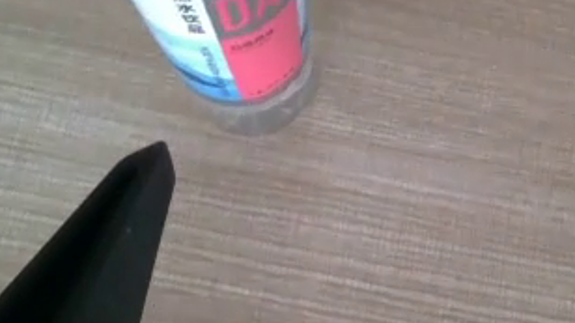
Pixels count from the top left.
- sensor-to-pixel (2, 58) distance: 31.8 cm
- farther from viewpoint pixel (534, 129) vs pixel (109, 310): Pixel (534, 129)
- pixel (454, 269) camera distance: 27.6 cm
- pixel (299, 4) z distance from camera: 21.6 cm
- pixel (460, 154) depth: 29.1 cm
